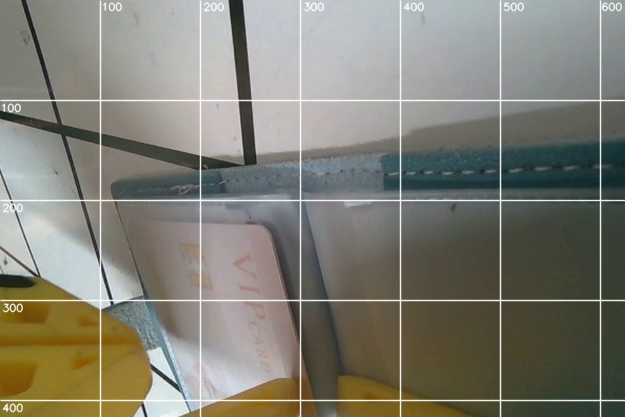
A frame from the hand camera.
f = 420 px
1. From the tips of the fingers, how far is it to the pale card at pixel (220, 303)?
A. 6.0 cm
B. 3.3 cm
B
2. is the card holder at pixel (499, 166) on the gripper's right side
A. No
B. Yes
B
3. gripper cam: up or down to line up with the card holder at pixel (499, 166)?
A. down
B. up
B
